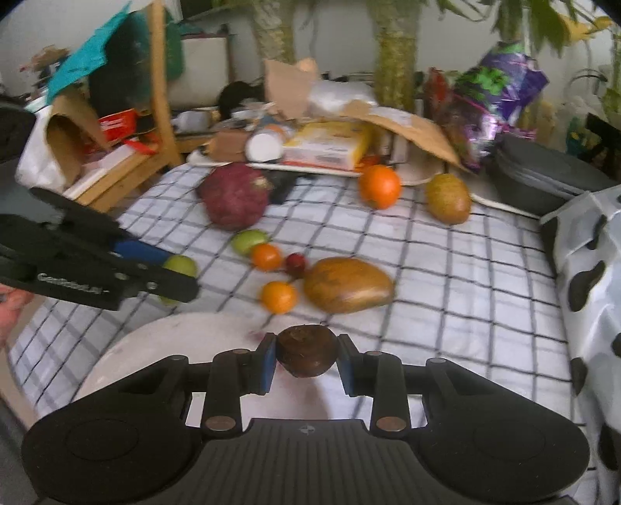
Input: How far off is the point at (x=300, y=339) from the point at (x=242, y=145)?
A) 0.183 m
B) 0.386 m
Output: B
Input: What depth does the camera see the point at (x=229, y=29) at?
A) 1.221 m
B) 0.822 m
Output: B
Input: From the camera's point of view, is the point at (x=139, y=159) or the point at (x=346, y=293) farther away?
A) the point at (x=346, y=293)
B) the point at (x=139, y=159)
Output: B
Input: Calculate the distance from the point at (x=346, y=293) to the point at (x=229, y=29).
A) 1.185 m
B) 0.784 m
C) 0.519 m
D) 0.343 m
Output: A
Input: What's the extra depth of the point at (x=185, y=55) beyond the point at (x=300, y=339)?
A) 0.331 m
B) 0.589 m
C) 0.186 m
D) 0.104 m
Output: B
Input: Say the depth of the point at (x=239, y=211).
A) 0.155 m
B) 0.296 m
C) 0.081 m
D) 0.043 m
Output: B
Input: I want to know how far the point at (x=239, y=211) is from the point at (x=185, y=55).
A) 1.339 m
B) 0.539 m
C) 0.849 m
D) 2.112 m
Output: C
